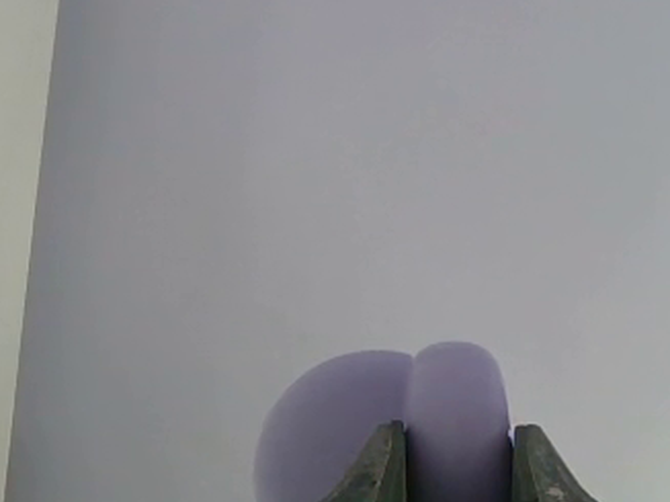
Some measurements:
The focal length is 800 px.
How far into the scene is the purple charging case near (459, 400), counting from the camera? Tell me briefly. The range from the camera to the purple charging case near (459, 400) is 139 millimetres.
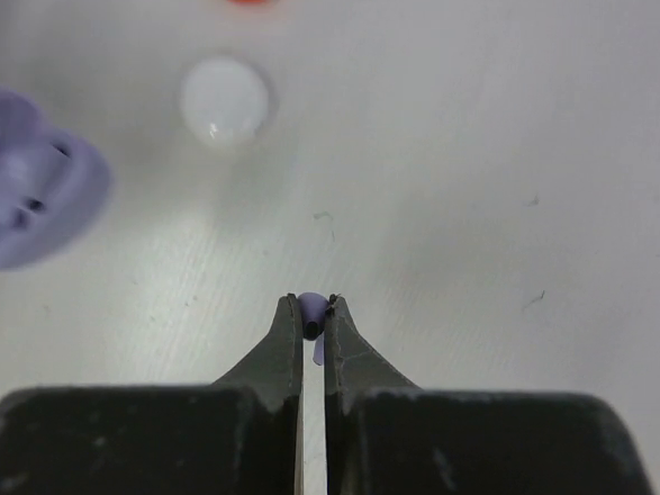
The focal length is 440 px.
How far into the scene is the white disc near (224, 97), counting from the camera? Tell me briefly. The range from the camera to the white disc near (224, 97) is 241 millimetres.
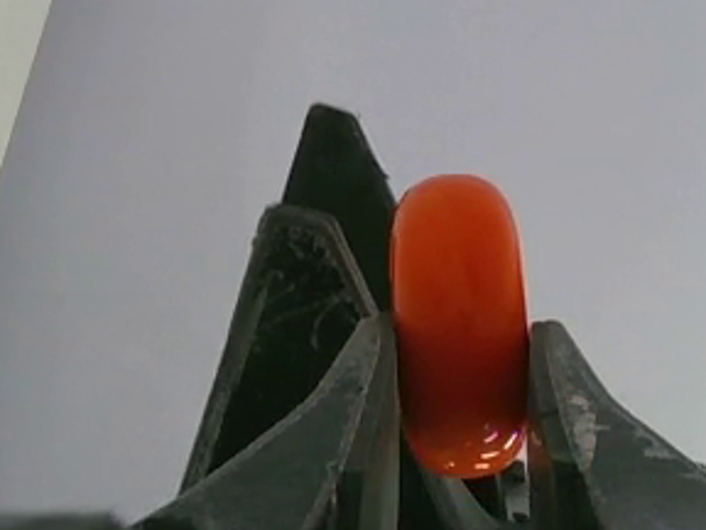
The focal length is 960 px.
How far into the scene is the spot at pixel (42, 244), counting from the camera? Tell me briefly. The range from the camera to the spot at pixel (42, 244) is 750 millimetres.
